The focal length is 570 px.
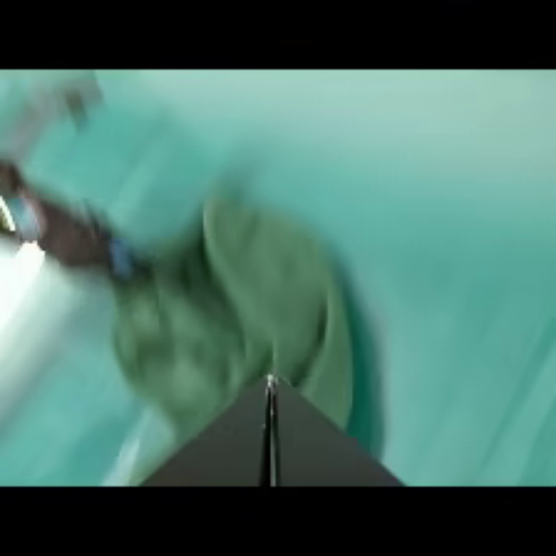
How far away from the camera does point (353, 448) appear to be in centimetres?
12.2

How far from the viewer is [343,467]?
0.11 m

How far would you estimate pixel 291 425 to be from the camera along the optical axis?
0.14 metres

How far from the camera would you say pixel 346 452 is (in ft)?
0.39

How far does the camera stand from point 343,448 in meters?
0.12
